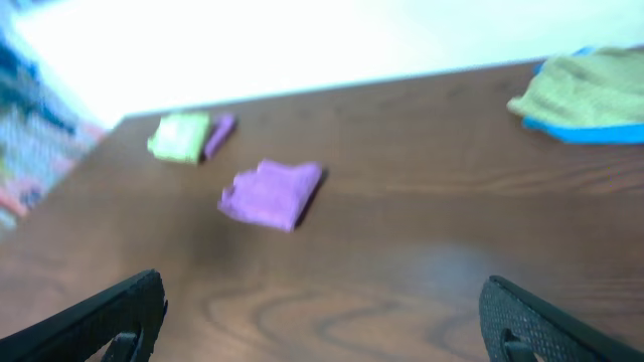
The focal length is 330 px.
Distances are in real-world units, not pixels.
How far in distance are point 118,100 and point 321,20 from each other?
2.684 ft

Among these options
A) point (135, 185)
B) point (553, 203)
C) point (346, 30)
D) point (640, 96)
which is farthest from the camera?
point (135, 185)

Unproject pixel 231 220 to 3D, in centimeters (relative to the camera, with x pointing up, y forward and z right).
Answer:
(-7.7, 60.3, -16.0)

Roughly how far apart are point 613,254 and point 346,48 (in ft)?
2.04

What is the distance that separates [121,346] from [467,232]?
0.44m

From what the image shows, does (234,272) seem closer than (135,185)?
Yes

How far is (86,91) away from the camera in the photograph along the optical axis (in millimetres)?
1159

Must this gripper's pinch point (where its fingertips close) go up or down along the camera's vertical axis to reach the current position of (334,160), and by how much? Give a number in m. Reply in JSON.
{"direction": "up", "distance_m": 0.071}

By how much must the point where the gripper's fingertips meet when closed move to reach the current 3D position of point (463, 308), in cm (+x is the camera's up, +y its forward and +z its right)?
(-11.7, 28.7, 17.0)

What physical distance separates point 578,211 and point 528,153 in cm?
12.0

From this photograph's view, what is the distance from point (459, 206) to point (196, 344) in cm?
42.3

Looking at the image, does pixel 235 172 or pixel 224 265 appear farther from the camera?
pixel 235 172

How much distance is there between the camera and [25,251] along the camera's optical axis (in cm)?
74.2

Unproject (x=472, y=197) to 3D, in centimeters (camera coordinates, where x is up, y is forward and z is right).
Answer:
(-2.7, 48.2, 22.7)

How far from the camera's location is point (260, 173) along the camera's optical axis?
24.18 inches

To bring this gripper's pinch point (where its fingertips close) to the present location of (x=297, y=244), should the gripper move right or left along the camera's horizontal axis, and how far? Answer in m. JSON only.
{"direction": "left", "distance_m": 0.034}

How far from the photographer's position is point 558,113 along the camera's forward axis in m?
0.50

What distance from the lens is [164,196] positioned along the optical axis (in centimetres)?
72.2

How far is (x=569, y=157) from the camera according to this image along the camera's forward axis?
47.7 cm

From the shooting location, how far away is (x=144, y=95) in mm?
1081

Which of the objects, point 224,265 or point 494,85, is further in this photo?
point 494,85

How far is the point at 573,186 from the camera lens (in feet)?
1.46

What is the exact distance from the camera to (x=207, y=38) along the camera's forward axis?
2.836ft

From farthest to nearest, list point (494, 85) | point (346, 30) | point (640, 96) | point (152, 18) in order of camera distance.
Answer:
point (152, 18)
point (346, 30)
point (494, 85)
point (640, 96)

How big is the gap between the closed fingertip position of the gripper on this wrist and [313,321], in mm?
364

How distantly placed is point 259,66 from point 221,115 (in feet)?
0.55

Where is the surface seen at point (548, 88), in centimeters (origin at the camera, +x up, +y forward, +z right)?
(14.5, 51.7, 36.8)
